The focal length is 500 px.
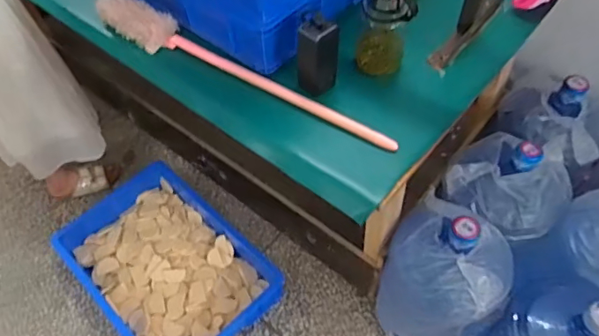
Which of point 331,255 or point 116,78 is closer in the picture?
point 331,255

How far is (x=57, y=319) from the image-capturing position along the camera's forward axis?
1.340 metres

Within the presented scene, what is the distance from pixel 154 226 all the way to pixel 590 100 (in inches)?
45.33

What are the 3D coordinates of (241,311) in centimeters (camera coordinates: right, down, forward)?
(-15.7, 38.5, 132.0)

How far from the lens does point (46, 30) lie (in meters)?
1.445

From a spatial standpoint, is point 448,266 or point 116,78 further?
point 116,78

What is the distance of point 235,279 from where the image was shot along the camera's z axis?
135.8 cm

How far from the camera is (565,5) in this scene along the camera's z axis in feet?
4.323

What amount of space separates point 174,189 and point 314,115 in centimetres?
79.8

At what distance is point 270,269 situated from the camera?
4.411 ft

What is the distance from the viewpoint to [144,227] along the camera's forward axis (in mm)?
1437

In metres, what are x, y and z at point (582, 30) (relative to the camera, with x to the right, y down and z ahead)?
(0.711, -0.348, 1.308)

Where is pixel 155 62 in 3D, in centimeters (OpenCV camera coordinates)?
(-28.1, -20.6, 94.4)

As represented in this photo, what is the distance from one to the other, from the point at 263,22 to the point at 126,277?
0.875 metres

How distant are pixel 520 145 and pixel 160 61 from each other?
767 mm

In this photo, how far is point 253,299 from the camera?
1333mm

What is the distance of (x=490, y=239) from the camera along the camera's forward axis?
1032 mm

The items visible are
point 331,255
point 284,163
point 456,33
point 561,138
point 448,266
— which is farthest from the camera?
point 331,255

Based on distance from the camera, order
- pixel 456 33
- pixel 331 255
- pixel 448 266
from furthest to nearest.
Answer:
pixel 331 255
pixel 448 266
pixel 456 33

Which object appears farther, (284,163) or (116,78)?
(116,78)

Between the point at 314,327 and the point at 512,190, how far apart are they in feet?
1.959

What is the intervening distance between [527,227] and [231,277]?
2.431 ft

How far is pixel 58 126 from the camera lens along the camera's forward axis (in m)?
1.288
